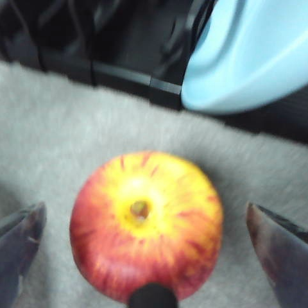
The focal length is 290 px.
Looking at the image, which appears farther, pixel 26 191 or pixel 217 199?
pixel 26 191

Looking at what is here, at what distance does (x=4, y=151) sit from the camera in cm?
20.9

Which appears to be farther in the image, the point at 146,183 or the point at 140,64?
the point at 140,64

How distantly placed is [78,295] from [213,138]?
0.425 ft

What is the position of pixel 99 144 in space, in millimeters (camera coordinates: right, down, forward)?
(-39, -7, 206)

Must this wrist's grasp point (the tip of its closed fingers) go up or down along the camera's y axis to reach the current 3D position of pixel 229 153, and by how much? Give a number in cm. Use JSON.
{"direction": "up", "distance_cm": 2.6}

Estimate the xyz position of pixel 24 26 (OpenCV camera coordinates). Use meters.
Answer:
(-0.090, -0.088, 0.199)

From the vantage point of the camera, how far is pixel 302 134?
185 millimetres

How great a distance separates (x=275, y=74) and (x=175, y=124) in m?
0.116

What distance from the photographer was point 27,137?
0.213 meters

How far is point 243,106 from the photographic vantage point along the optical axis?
120 mm

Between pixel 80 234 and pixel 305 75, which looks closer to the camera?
pixel 305 75

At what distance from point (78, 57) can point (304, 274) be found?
0.635 feet

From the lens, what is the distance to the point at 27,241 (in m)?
0.111

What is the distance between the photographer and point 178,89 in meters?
0.194

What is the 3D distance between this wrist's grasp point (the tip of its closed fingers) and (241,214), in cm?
7.2

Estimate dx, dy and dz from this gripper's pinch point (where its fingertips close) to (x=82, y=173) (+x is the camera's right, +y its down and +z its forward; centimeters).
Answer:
(-4.6, -1.2, 6.3)

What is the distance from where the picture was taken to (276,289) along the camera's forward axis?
0.366 feet

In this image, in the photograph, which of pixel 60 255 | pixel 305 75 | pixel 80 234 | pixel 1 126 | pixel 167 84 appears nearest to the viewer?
pixel 305 75

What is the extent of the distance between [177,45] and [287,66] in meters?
0.140

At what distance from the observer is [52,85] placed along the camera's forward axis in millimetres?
232

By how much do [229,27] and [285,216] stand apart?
14.1 centimetres

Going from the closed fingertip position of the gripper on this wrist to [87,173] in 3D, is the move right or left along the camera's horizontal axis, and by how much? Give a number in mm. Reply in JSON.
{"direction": "left", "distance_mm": 43}

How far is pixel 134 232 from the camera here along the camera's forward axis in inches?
4.56

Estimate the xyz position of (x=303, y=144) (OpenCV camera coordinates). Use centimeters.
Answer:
(9.9, -0.6, 19.3)

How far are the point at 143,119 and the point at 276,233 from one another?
12.8 cm

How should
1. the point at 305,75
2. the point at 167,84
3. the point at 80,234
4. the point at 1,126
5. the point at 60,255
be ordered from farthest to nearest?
1. the point at 1,126
2. the point at 167,84
3. the point at 60,255
4. the point at 80,234
5. the point at 305,75
